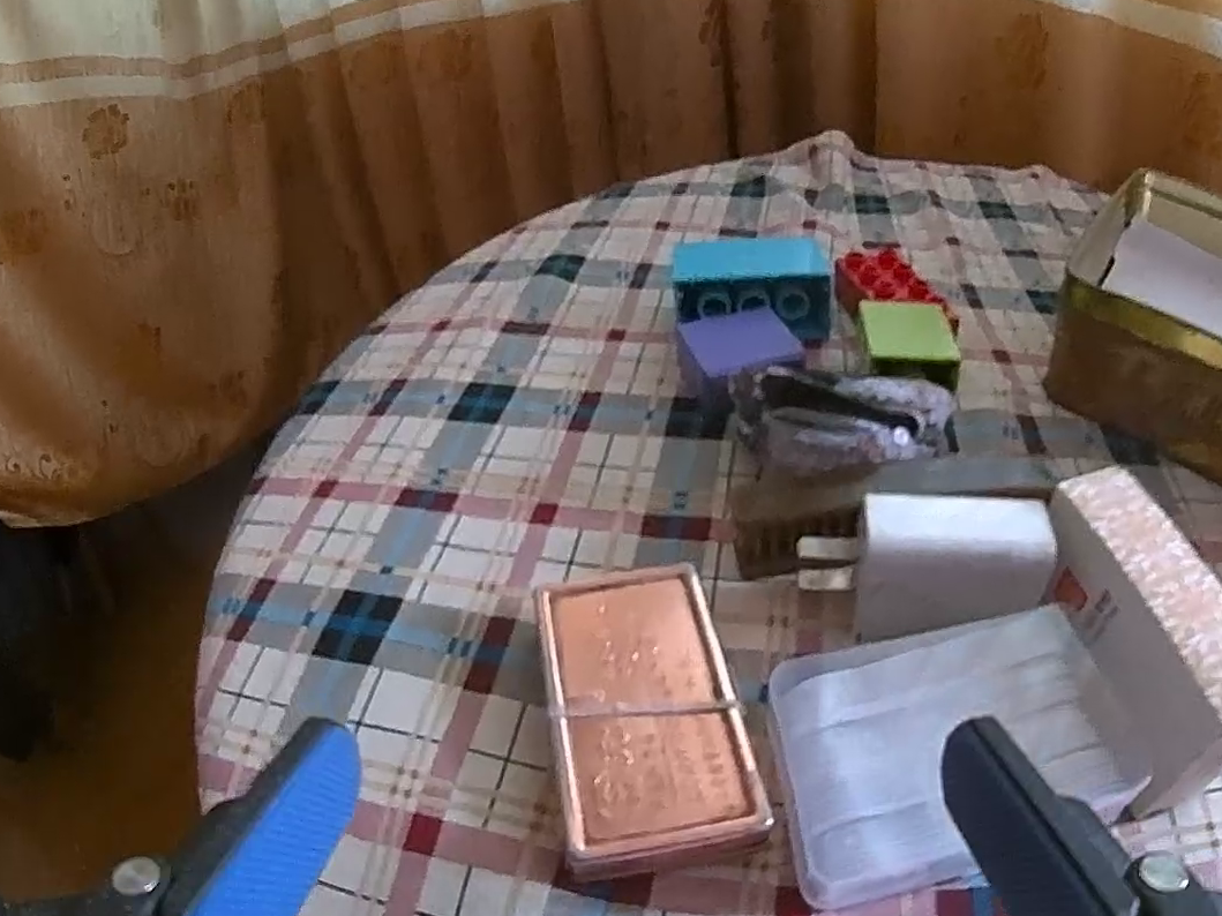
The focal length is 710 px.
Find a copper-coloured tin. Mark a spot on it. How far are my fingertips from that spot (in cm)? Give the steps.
Where the fingertips would meet: pixel (646, 707), depth ≈ 13.1 cm
Copper-coloured tin: pixel (652, 751), depth ≈ 14.5 cm
Ahead = object depth - fingertip depth = 14.5 - 13.1 = 1.4 cm
Right of the fingertips ≈ 0.1 cm
Down from the fingertips ≈ 1.4 cm
Straight-line distance = √(ahead² + right² + down²) = √(1.4² + 0.1² + 1.4²) = 2.0 cm
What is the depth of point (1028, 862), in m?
0.074
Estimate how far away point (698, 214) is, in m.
0.369
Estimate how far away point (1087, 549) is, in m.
0.145
